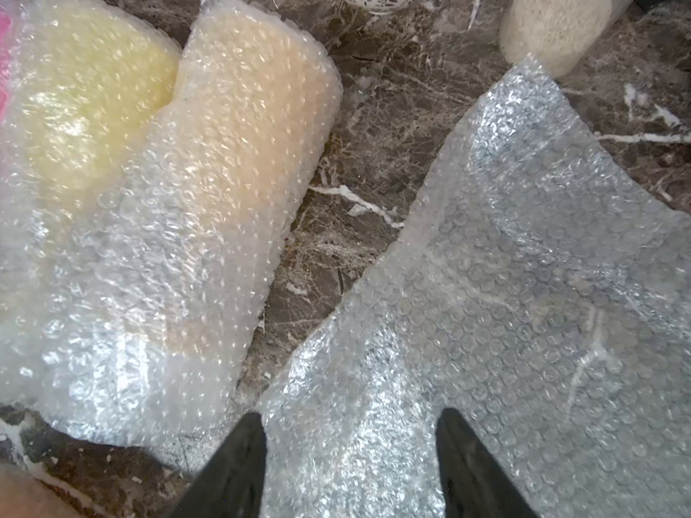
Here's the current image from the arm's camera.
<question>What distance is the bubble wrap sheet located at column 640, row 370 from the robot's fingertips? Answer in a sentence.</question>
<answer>Measured from the fingertips, the bubble wrap sheet located at column 640, row 370 is 0.218 metres away.</answer>
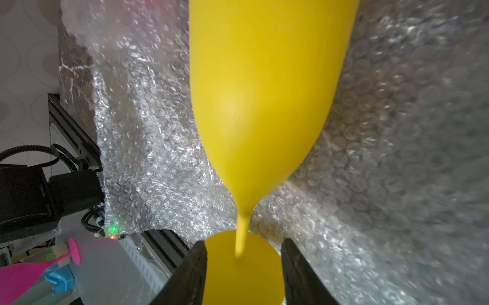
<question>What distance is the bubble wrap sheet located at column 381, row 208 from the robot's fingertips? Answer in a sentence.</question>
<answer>Measured from the fingertips, the bubble wrap sheet located at column 381, row 208 is 0.094 metres away.</answer>
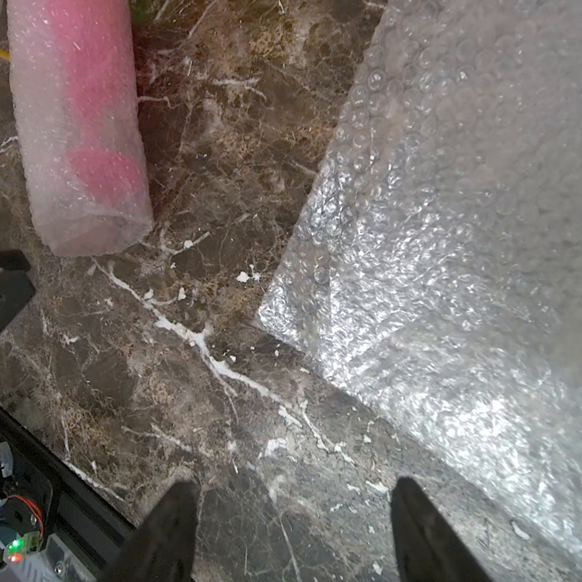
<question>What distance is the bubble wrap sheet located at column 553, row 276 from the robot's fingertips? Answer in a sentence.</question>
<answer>Measured from the fingertips, the bubble wrap sheet located at column 553, row 276 is 0.156 metres away.</answer>
